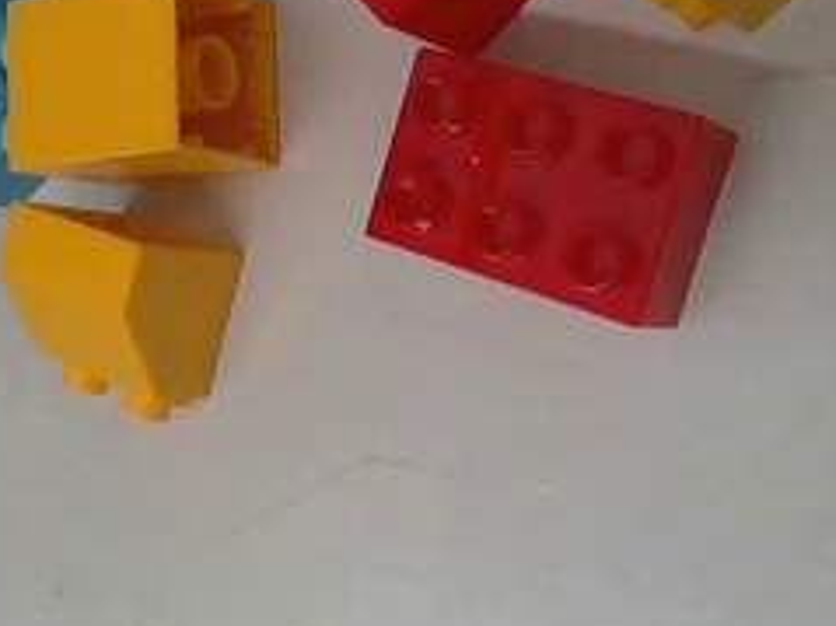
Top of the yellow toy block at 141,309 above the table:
3.2 centimetres
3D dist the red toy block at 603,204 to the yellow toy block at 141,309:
8.1 centimetres
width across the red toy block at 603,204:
3.0 centimetres
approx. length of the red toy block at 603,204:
5.0 centimetres
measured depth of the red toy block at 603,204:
20.1 centimetres
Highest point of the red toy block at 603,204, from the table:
2.3 centimetres
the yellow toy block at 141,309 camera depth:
23.7 centimetres
